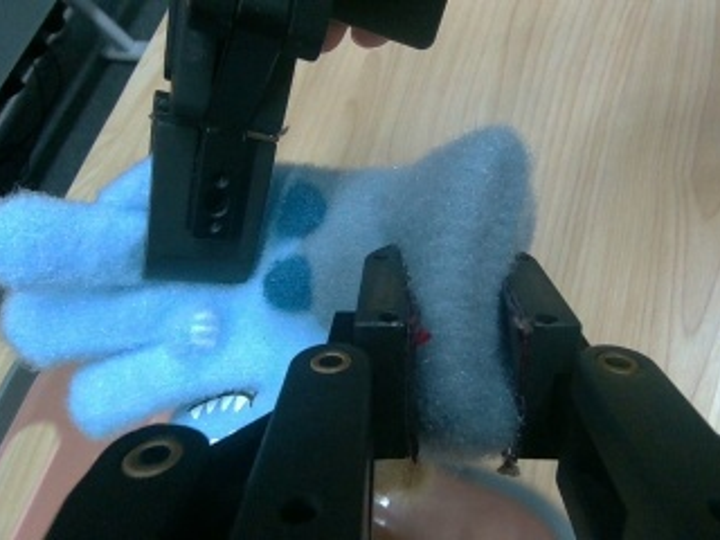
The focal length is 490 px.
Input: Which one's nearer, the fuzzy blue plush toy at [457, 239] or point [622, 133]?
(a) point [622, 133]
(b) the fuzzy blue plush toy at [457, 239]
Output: (b) the fuzzy blue plush toy at [457, 239]
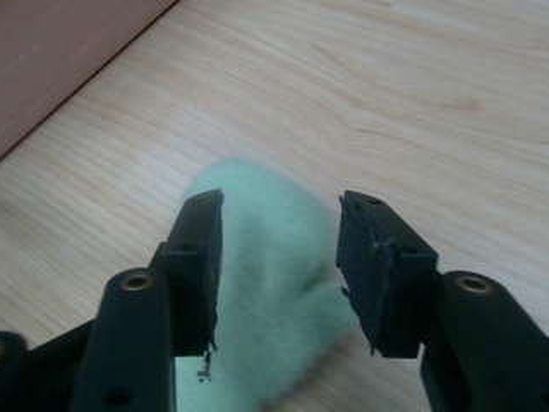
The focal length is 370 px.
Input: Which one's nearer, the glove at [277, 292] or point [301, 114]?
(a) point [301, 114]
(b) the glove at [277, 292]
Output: (b) the glove at [277, 292]
